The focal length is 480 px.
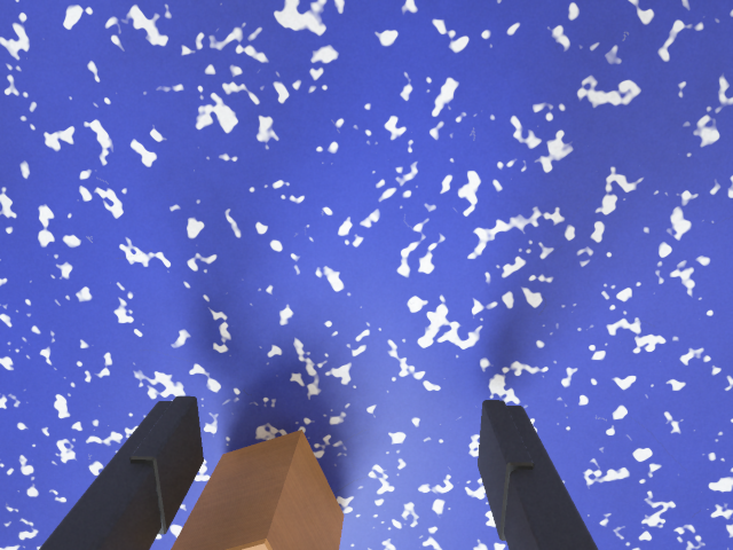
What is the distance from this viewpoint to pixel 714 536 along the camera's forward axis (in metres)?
0.160

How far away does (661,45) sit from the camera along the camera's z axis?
119 millimetres

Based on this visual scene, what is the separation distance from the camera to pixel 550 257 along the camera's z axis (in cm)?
13.7

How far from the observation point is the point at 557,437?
154 millimetres

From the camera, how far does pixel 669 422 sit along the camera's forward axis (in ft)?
0.490

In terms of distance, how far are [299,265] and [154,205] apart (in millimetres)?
45

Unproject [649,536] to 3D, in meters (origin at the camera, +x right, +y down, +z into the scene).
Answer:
(0.095, 0.088, 0.162)

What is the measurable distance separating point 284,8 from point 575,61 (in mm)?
75

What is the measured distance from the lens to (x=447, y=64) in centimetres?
12.4

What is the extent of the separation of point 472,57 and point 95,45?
0.100 m

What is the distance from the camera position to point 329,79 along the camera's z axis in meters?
0.127

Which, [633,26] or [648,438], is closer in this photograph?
[633,26]

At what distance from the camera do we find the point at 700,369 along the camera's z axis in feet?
0.471

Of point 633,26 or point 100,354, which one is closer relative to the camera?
point 633,26

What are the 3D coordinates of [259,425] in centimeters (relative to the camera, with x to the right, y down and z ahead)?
(-3.6, 5.0, 16.0)

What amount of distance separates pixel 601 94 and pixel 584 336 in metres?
0.067

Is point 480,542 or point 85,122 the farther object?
point 480,542
